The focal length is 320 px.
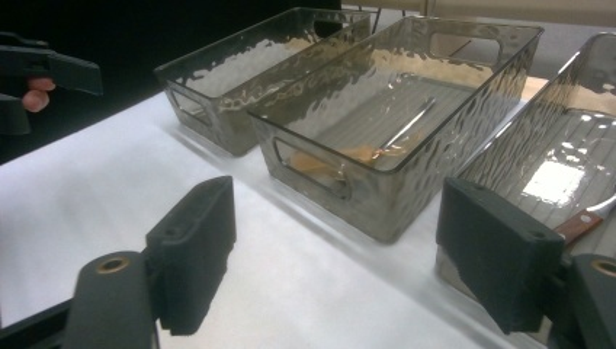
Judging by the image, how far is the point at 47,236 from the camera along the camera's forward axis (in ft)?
1.027

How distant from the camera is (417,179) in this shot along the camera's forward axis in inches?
8.77

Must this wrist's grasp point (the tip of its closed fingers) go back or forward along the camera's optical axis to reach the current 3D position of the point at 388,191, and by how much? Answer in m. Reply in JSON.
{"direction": "forward", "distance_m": 0.088}

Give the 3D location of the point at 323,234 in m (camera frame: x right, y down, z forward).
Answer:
(0.013, 0.049, 0.259)

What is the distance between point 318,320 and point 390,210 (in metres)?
0.087

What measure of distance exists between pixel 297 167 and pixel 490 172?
0.488 ft

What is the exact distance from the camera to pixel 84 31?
1.547ft

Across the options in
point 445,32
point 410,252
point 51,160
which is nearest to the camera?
point 410,252

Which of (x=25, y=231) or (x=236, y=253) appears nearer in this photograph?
(x=236, y=253)

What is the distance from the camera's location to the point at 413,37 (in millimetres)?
402

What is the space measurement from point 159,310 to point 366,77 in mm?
367

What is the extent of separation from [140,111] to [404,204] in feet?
1.434

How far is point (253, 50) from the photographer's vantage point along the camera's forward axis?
0.488 metres

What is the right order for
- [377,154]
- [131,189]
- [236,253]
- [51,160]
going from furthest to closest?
[51,160] > [131,189] > [377,154] > [236,253]

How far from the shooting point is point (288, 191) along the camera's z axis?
305 millimetres

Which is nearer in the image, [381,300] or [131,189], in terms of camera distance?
[381,300]

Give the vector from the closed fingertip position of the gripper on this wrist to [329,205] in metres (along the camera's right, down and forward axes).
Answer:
(0.009, 0.020, 0.155)

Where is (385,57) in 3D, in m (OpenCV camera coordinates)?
(0.098, -0.147, 0.395)

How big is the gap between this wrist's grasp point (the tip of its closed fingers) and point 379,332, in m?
0.129

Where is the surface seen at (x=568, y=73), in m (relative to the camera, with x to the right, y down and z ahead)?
(0.218, -0.085, 0.262)

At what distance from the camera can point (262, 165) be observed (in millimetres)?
342

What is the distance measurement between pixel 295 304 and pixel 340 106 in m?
0.233

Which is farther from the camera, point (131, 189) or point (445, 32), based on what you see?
point (445, 32)

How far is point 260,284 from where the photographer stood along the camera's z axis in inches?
9.26

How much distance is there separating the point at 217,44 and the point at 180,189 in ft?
0.740

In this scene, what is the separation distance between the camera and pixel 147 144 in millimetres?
413

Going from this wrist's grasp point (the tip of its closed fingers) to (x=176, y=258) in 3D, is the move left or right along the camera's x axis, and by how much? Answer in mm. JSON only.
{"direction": "left", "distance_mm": 35}
